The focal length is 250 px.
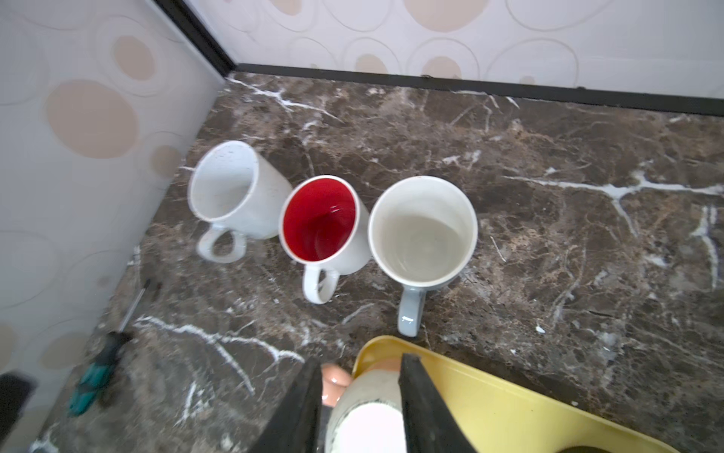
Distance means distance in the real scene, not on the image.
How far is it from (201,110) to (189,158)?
136mm

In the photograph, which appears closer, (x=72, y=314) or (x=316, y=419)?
(x=316, y=419)

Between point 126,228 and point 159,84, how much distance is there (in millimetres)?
247

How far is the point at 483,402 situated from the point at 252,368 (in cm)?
25.3

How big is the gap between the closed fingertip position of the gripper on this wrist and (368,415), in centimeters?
10.3

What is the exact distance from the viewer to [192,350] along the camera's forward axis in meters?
0.333

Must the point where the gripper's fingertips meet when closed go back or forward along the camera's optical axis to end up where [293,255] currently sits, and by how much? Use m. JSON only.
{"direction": "forward", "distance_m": 0.145}

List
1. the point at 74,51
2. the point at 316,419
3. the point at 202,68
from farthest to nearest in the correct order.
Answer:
the point at 202,68
the point at 74,51
the point at 316,419

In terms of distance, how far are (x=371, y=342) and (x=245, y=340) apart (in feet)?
0.549

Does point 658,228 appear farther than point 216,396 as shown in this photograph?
No

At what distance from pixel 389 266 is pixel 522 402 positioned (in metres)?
0.165

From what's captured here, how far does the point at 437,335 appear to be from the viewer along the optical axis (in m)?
0.259

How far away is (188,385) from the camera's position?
0.319 metres

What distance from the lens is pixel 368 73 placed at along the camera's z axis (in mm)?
412

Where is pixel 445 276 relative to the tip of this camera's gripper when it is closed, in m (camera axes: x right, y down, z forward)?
(0.060, -0.016, 0.084)

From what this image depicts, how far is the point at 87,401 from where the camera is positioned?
0.331m

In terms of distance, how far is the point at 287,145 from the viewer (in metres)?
0.391

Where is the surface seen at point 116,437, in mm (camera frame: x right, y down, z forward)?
(-317, 258, 326)

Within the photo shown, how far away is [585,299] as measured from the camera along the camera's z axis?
23.4 cm

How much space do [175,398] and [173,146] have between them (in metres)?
0.407

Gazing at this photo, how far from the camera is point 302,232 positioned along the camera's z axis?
0.922 ft

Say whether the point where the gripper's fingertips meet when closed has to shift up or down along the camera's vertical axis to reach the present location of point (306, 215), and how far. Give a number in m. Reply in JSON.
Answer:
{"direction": "up", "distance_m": 0.059}

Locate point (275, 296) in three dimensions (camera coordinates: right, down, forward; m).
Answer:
(-0.109, 0.086, 0.323)

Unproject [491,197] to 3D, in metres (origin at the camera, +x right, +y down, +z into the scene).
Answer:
(0.146, -0.028, 0.285)

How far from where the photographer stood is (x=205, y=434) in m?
0.295

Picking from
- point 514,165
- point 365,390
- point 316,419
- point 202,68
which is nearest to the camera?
point 316,419

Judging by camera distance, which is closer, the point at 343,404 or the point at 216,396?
the point at 343,404
